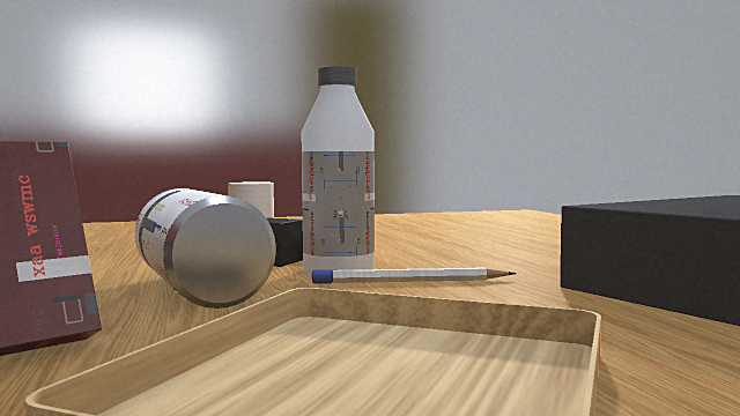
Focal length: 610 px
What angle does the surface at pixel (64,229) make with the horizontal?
67 deg.
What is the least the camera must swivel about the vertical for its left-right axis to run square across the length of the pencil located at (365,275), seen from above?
87 deg.
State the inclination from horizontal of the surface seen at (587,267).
90 deg.
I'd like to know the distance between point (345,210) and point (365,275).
5.3 centimetres.
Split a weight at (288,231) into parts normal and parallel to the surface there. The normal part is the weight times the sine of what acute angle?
0 deg.
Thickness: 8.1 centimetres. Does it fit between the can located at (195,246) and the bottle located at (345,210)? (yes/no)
No.
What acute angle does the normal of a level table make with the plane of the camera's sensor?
4 deg.
